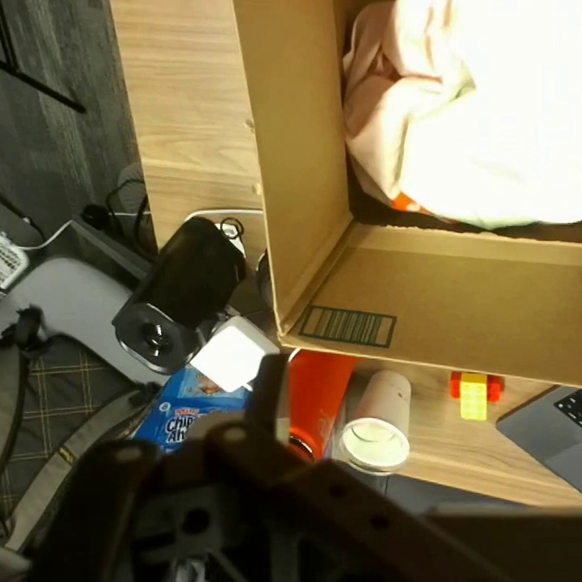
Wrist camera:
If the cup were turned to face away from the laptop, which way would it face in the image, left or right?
Left.
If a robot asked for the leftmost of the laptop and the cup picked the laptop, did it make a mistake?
Yes.
